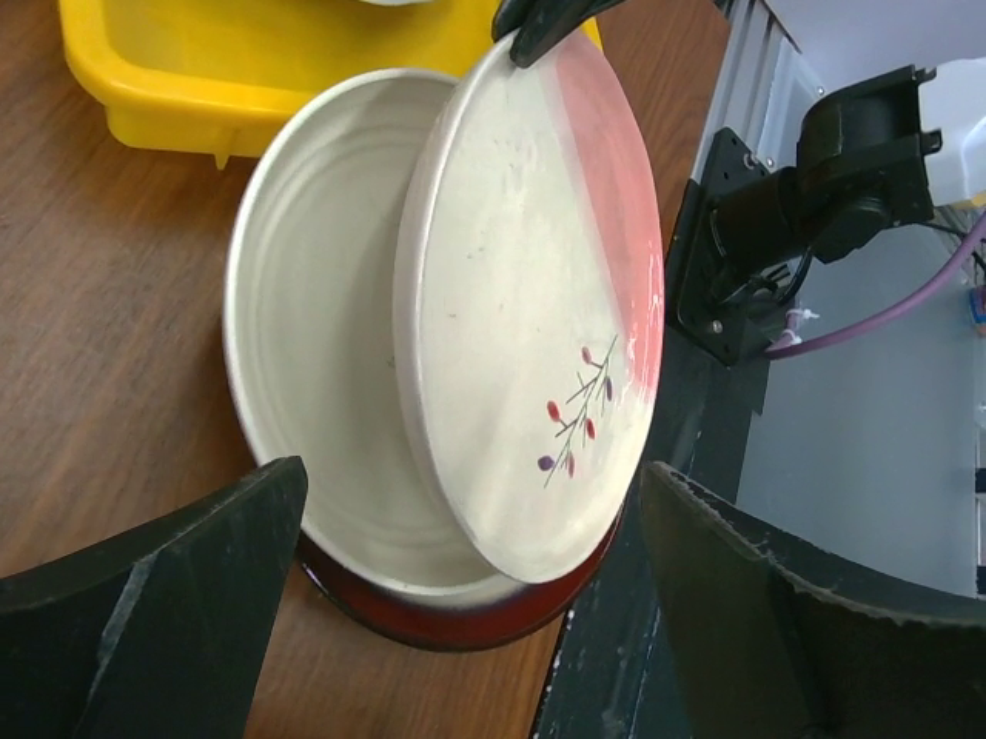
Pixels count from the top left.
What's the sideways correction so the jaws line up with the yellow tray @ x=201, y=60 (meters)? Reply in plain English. Measured left/right from the fingertips, the yellow tray @ x=201, y=60 sits 0.122 m left.
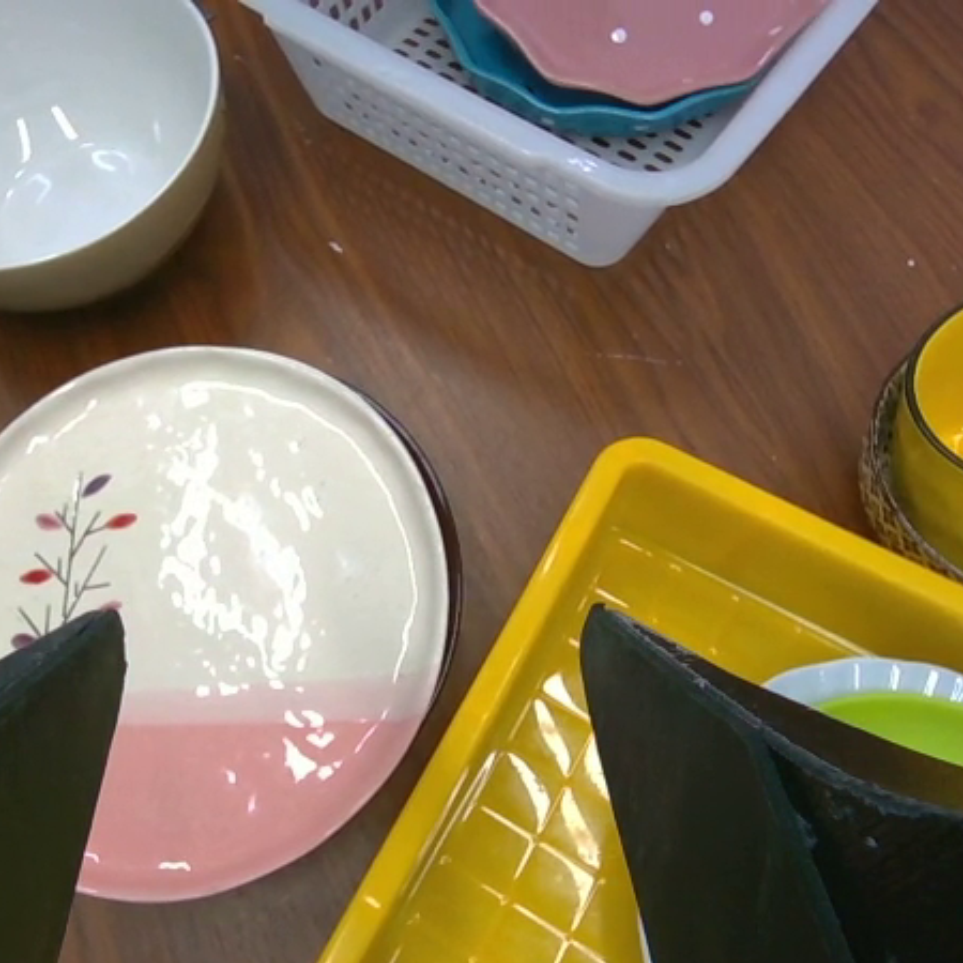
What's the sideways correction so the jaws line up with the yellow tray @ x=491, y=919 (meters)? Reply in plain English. Measured left/right from the fingertips, the yellow tray @ x=491, y=919 sits 0.053 m right.
